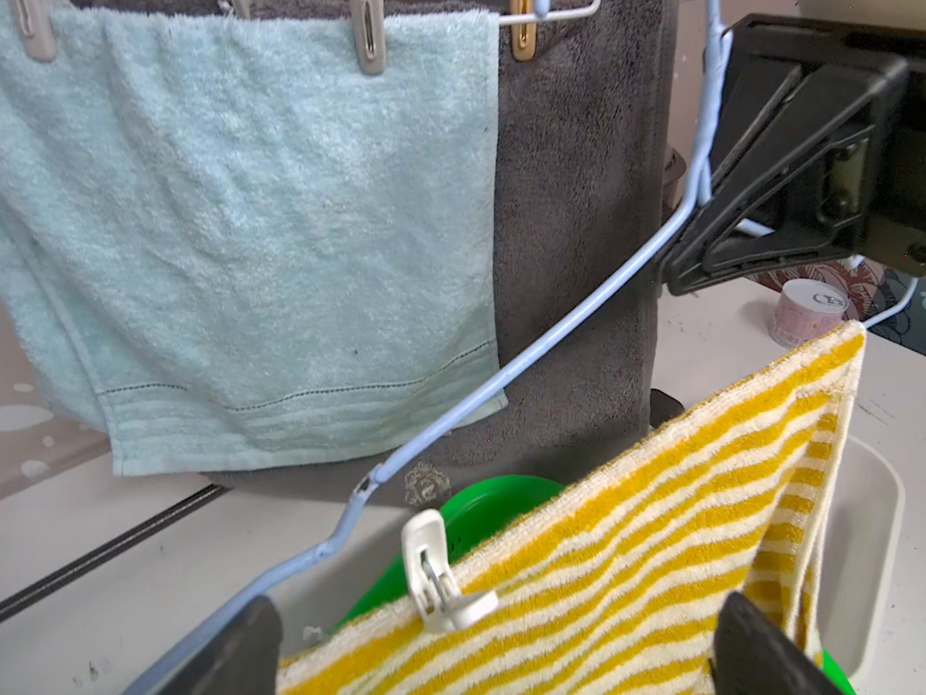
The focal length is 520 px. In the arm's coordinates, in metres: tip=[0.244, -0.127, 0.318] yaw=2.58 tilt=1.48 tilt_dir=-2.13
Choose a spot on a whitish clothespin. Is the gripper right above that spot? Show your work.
Whitish clothespin: pixel (448, 611)
Going straight down, the gripper lands: below the image
Error right in the image ≈ -0.016 m
Error up in the image ≈ 0.036 m
Image right, in the arm's axes = (cos(yaw), sin(yaw)) = (cos(2.58), sin(2.58)) = (-0.846, 0.533)
Image up, in the arm's axes = (-sin(yaw), cos(yaw)) = (-0.533, -0.846)
Move = error right · image right + error up · image up = -0.016 · (-0.846, 0.533) + 0.036 · (-0.533, -0.846) = (-0.006, -0.039) m
Target = tip + move = (0.244, -0.127) + (-0.006, -0.039) = (0.238, -0.166) m
Length of the move = √((-0.006)² + (-0.039)²) = 0.039 m
Lined up (within 0.02 m)? 0.039 ≥ 0.02, so no
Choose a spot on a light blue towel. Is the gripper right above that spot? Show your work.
Light blue towel: pixel (231, 204)
Going straight down, the gripper lands: below the image
Error right in the image ≈ -0.143 m
Error up in the image ≈ 0.217 m
Image right, in the arm's axes = (cos(yaw), sin(yaw)) = (cos(2.58), sin(2.58)) = (-0.846, 0.533)
Image up, in the arm's axes = (-sin(yaw), cos(yaw)) = (-0.533, -0.846)
Move = error right · image right + error up · image up = -0.143 · (-0.846, 0.533) + 0.217 · (-0.533, -0.846) = (0.005, -0.260) m
Target = tip + move = (0.244, -0.127) + (0.005, -0.260) = (0.249, -0.387) m
Length of the move = √(0.005² + (-0.260)²) = 0.260 m
Lined up (within 0.02 m)? 0.260 ≥ 0.02, so no
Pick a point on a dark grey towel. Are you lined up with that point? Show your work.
Dark grey towel: pixel (583, 101)
Going straight down, the gripper lands: below the image
Error right in the image ≈ 0.052 m
Error up in the image ≈ 0.270 m
Image right, in the arm's axes = (cos(yaw), sin(yaw)) = (cos(2.58), sin(2.58)) = (-0.846, 0.533)
Image up, in the arm's axes = (-sin(yaw), cos(yaw)) = (-0.533, -0.846)
Move = error right · image right + error up · image up = 0.052 · (-0.846, 0.533) + 0.270 · (-0.533, -0.846) = (-0.188, -0.201) m
Target = tip + move = (0.244, -0.127) + (-0.188, -0.201) = (0.056, -0.328) m
Length of the move = √((-0.188)² + (-0.201)²) = 0.275 m
Lined up (within 0.02 m)? 0.275 ≥ 0.02, so no
